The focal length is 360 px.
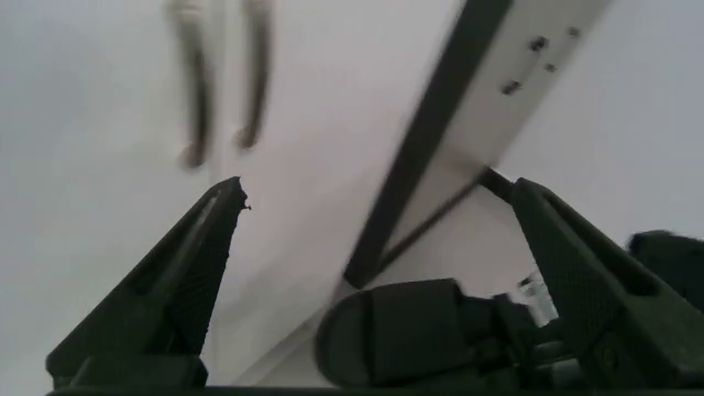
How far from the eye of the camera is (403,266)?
1.086 metres

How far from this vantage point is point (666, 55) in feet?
3.097

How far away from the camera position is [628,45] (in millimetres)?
986

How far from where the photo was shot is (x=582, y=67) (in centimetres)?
106.9

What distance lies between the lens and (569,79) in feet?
3.608
